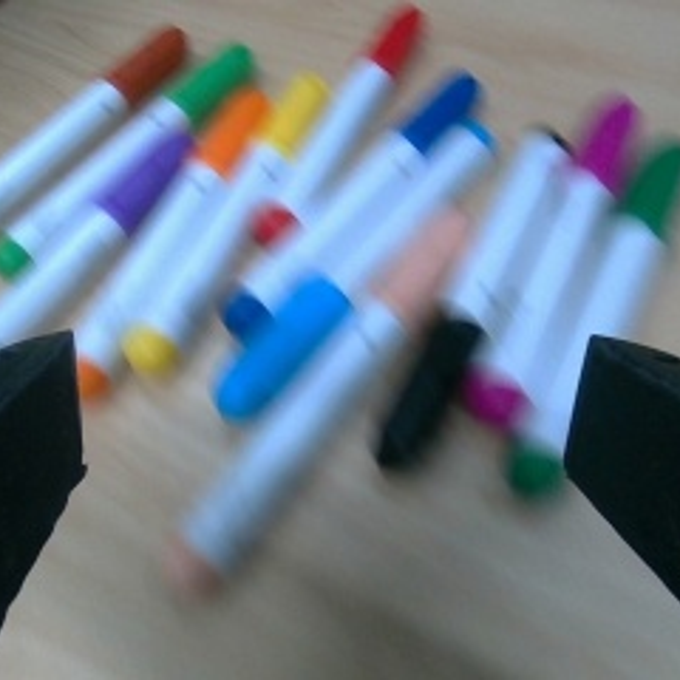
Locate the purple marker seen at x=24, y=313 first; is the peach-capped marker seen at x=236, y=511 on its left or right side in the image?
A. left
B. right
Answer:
B. right
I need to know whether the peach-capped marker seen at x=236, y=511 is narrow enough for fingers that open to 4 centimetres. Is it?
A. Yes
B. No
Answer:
A. Yes
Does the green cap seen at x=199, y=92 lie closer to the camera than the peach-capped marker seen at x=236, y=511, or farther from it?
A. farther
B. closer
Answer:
A. farther
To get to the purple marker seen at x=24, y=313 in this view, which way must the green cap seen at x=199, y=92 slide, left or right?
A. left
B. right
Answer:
A. left
